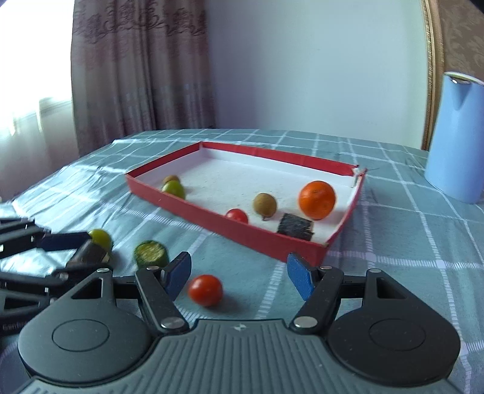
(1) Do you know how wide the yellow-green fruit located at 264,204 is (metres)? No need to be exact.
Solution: 0.03 metres
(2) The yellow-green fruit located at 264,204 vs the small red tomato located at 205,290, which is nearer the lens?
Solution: the small red tomato
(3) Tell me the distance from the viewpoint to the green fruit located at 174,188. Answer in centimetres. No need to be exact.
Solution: 29 centimetres
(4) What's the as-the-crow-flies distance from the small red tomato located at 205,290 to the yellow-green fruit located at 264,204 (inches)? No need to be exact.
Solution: 5 inches
